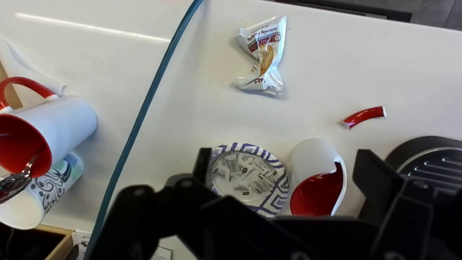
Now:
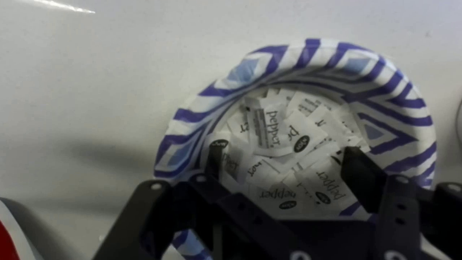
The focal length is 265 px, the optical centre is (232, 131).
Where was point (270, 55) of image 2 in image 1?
[222, 148]
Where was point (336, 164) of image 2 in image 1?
[260, 178]
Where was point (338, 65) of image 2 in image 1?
[243, 150]
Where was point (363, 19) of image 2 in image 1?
[263, 128]
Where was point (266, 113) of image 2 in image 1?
[229, 160]
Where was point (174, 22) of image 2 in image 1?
[198, 130]
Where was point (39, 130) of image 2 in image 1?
[157, 162]
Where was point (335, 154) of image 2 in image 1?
[258, 174]
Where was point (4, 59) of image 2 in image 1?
[149, 142]
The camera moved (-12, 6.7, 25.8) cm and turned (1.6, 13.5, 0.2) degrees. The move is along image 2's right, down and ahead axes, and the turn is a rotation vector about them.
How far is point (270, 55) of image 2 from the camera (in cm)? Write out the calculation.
Match in image 1: (222, 148)
Lens distortion: small
Without the rotation = (222, 148) rotated by (-1.6, -13.5, -0.2) degrees = (158, 156)
Parallax in x = 158 - 270 = -112 px
Pixels from centre = 158 - 232 = -74 px
Depth = (focal length * move right - pixels from centre * move ahead) / parallax = (265 * (-12) - (-74) * 25.8) / (-112) = (-3180 - (-1909.2)) / (-112) = -1270.8 / (-112) = 11.3 cm
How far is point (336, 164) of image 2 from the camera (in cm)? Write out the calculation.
Match in image 1: (260, 178)
Lens distortion: small
Without the rotation = (260, 178) rotated by (-1.6, -13.5, -0.2) degrees = (197, 186)
Parallax in x = 197 - 336 = -139 px
Pixels from centre = 197 - 232 = -35 px
Depth = (focal length * move right - pixels from centre * move ahead) / parallax = (265 * (-12) - (-35) * 25.8) / (-139) = (-3180 - (-903)) / (-139) = -2277 / (-139) = 16.4 cm
